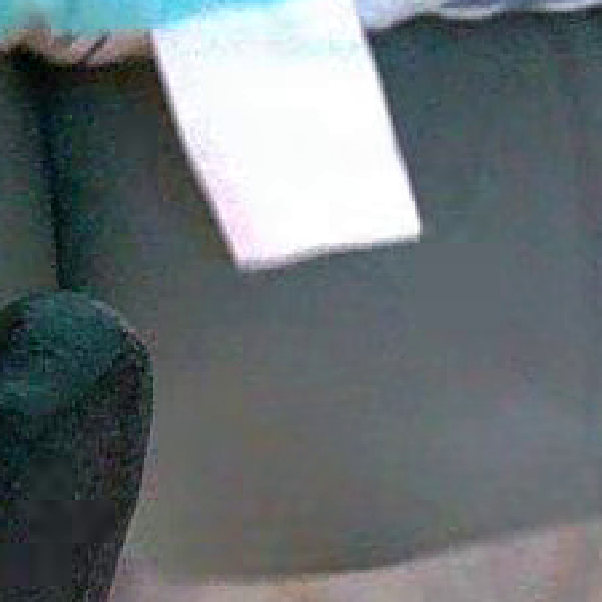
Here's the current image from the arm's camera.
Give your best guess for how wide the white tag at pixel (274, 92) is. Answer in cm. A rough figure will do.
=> Roughly 5 centimetres.
